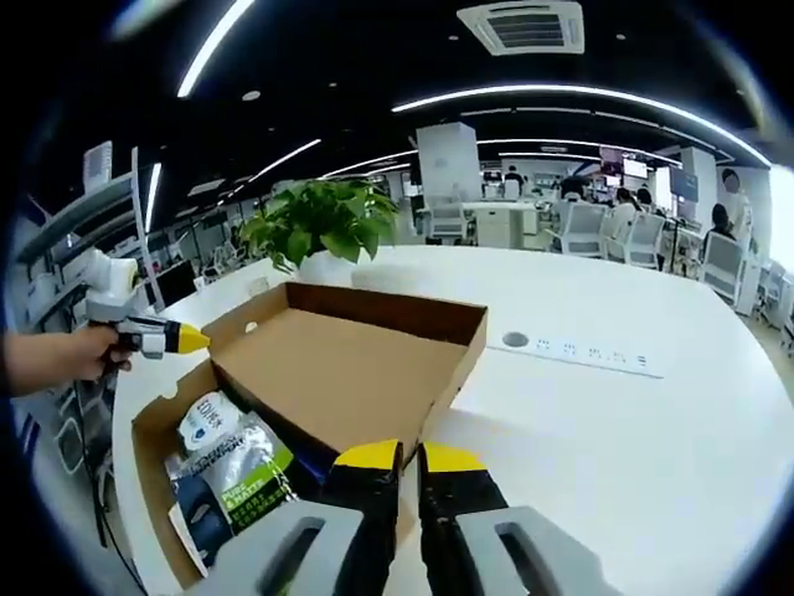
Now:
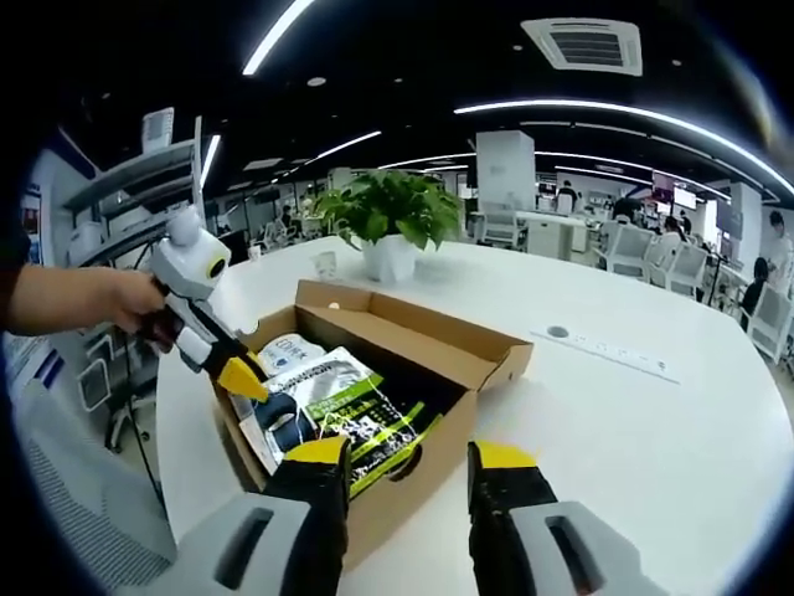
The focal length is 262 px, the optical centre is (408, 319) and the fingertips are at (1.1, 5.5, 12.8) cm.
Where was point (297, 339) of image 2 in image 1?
[217, 399]
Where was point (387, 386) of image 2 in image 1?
[294, 468]
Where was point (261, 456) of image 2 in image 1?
[190, 552]
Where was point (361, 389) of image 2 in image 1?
[270, 471]
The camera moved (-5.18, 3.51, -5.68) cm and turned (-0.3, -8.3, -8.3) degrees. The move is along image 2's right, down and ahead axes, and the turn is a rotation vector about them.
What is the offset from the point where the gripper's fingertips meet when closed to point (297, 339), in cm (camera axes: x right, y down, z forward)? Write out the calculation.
Match in image 1: (217, 399)
Lens distortion: too large to triangulate
Estimated depth ≈ 32.0 cm
Right of the camera ≈ -14.5 cm
Down from the camera ≈ 2.6 cm
From the fingertips = (right, down, depth) - fingertips = (-14.5, 2.6, 32.0) - (1.1, 5.5, 12.8) = (-15.6, -2.9, 19.2) cm
Would the fingertips close on that exact spot? no
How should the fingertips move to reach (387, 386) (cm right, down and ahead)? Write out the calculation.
Match in image 1: (294, 468)
Lens distortion: too large to triangulate
Estimated depth ≈ 22.2 cm
Right of the camera ≈ -1.8 cm
Down from the camera ≈ 5.9 cm
From the fingertips = (right, down, depth) - fingertips = (-1.8, 5.9, 22.2) - (1.1, 5.5, 12.8) = (-2.9, 0.4, 9.4) cm
Would the fingertips close on that exact spot? no
